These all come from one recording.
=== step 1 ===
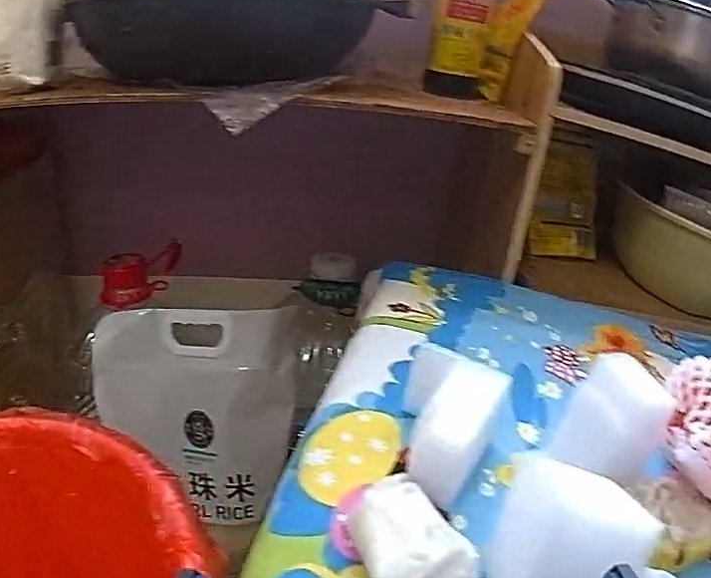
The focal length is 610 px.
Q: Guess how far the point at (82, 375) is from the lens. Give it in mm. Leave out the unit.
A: 765
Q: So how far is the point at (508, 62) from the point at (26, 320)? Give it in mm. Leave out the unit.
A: 675
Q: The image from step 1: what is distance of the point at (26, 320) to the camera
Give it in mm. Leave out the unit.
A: 739
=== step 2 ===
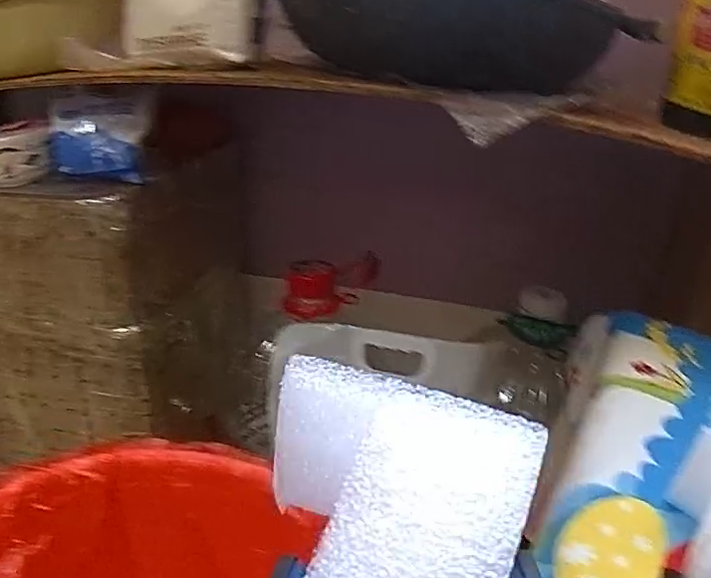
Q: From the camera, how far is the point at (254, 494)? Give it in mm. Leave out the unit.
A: 301
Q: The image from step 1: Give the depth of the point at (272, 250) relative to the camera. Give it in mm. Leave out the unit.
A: 928
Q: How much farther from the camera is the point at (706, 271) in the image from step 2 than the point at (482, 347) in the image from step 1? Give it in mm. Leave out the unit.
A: 113
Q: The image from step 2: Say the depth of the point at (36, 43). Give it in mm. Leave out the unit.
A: 539
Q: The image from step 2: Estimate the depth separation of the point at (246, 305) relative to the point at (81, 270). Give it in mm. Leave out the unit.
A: 260
